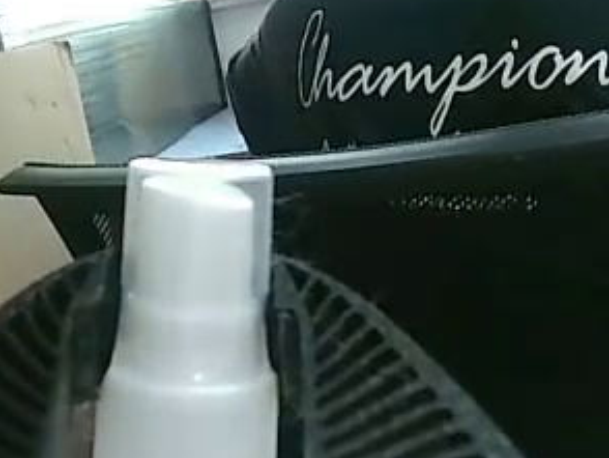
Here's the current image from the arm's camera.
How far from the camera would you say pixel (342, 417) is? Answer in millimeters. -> 105 millimeters.
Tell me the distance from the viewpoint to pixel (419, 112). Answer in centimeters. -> 77.1 centimeters.
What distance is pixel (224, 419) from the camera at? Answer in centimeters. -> 13.0 centimeters.
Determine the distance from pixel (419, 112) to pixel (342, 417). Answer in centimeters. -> 68.2 centimeters.
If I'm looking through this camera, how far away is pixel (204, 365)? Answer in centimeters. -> 12.9 centimeters.
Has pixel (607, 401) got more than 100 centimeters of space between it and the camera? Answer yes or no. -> No.
